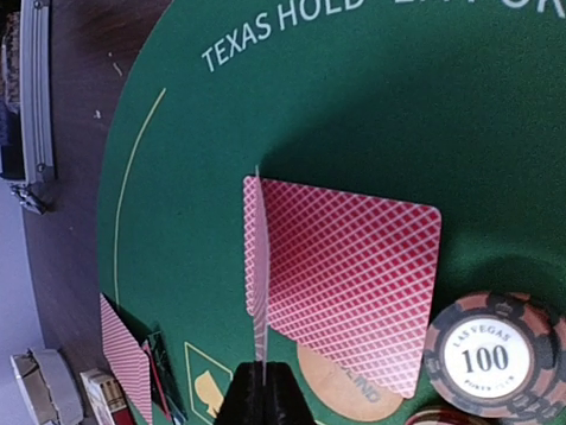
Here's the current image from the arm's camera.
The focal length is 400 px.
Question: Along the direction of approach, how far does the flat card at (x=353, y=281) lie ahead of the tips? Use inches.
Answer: I'd say 1.5 inches.

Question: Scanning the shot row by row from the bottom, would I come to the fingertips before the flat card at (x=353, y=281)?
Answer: Yes.

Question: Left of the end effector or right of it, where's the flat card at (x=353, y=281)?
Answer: I'm going with right.

